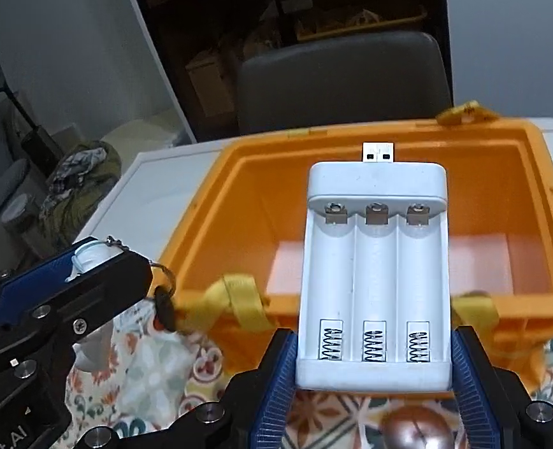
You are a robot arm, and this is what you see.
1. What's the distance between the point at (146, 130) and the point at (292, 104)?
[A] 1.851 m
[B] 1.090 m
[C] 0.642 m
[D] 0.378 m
B
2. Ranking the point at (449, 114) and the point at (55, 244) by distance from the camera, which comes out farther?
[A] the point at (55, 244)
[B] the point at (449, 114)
A
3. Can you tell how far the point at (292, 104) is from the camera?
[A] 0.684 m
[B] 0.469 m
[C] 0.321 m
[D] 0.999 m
A
